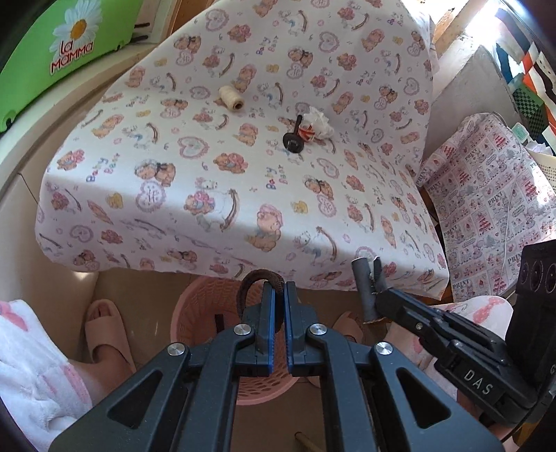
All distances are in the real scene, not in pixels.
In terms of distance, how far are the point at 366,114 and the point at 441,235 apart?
423 millimetres

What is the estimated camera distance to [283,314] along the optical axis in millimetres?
112

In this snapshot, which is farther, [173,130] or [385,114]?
[385,114]

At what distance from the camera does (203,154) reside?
187 mm

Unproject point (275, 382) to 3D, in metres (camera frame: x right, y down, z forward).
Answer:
(-0.002, 0.266, 0.310)

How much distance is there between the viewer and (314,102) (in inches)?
11.84

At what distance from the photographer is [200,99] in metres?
0.24

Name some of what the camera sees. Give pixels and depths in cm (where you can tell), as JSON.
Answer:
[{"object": "tube", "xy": [363, 289], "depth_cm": 14.9}, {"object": "pink mesh basket", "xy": [204, 306]}, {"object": "printed cloth", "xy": [487, 209]}]

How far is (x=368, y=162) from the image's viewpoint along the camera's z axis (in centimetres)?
33.1

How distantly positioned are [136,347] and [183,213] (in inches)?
17.87

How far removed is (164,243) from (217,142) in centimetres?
12.1

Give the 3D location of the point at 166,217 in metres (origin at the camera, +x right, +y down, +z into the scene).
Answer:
(-0.085, -0.012, 0.149)

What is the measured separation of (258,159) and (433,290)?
357 mm

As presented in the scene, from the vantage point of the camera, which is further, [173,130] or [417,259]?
[417,259]

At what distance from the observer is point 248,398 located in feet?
0.85

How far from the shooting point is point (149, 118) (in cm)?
18.5

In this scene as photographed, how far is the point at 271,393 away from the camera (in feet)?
0.90

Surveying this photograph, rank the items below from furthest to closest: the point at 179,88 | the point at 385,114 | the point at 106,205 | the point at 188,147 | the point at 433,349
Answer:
the point at 385,114 > the point at 179,88 > the point at 188,147 > the point at 106,205 > the point at 433,349
